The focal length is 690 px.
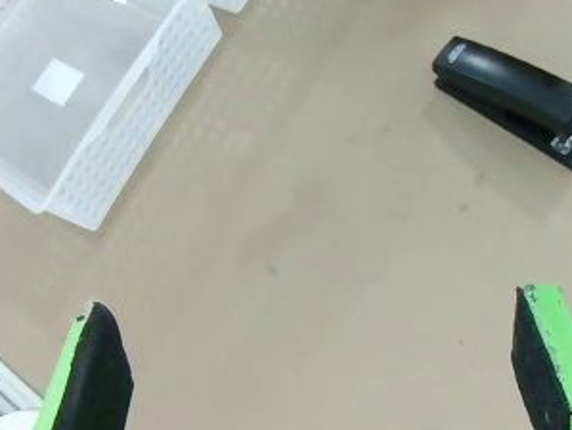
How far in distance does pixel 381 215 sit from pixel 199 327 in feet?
0.482

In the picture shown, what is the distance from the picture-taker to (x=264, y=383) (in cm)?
44.8

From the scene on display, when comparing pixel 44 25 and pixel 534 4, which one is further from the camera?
pixel 44 25

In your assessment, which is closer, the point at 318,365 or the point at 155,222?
the point at 318,365

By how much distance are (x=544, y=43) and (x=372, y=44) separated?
0.424 ft

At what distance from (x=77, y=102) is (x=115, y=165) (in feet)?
0.344

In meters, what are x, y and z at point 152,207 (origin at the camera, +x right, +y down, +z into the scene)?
(-0.102, -0.005, 0.524)

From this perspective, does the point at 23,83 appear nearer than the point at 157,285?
No

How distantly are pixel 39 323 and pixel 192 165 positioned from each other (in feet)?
0.576

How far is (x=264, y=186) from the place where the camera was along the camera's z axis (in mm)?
497

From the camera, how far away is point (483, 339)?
0.410 meters

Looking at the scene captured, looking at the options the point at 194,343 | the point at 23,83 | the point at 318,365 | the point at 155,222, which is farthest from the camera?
the point at 23,83

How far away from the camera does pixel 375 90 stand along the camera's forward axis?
1.623 feet

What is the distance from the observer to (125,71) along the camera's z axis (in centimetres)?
58.0

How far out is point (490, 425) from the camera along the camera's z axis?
0.391 metres

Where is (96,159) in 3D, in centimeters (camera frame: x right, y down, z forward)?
(-13.8, -3.8, 49.1)

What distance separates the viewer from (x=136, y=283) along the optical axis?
1.659 ft

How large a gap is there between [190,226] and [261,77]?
0.128 metres

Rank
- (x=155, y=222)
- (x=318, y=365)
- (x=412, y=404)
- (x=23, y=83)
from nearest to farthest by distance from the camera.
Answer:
(x=412, y=404), (x=318, y=365), (x=155, y=222), (x=23, y=83)

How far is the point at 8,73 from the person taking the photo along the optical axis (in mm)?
632

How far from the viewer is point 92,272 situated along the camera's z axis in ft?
1.712

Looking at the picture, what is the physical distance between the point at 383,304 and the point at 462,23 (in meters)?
0.217

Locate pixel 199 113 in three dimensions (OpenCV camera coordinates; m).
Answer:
(-0.068, -0.078, 0.539)
